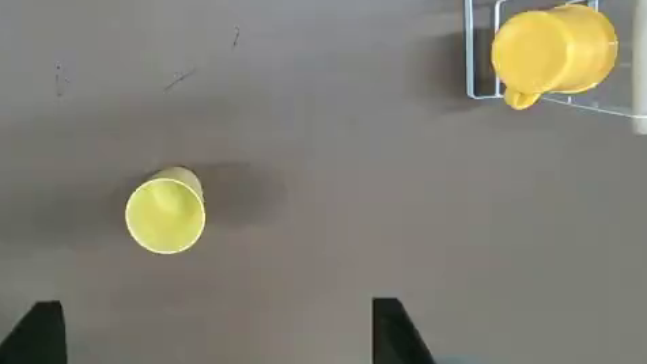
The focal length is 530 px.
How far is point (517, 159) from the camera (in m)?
0.58
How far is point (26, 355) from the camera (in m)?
0.12
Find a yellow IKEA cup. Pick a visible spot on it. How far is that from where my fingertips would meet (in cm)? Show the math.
Where the fingertips would meet: pixel (223, 302), depth ~ 15.6 cm
Yellow IKEA cup: pixel (563, 48), depth ~ 39.7 cm
Ahead = object depth - fingertip depth = 39.7 - 15.6 = 24.1 cm
Right of the fingertips ~ 24.5 cm
Down from the fingertips ~ -10.8 cm
Straight-line distance = sqrt(ahead**2 + right**2 + down**2) = sqrt(24.1**2 + 24.5**2 + (-10.8)**2) = 36.0 cm
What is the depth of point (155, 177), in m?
0.54
